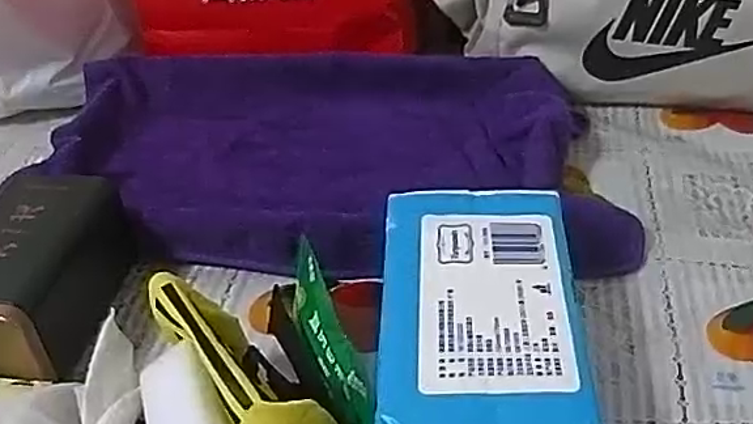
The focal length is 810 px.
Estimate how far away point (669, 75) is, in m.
0.587
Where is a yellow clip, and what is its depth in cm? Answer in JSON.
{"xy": [246, 386], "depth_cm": 29.3}
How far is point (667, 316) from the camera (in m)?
0.429
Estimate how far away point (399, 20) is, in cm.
60.6
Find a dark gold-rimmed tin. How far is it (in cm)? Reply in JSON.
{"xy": [28, 279], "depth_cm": 35.5}
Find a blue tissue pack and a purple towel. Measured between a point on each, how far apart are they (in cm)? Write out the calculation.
Blue tissue pack: at (488, 333), depth ~ 33.5 cm
Purple towel: at (311, 149), depth ~ 55.7 cm
Difference in the image plane ~ 15.5 cm
Depth difference = 55.7 - 33.5 = 22.2 cm
Total distance = sqrt(difference in the image plane**2 + depth difference**2) = sqrt(15.5**2 + 22.2**2) = 27.1 cm
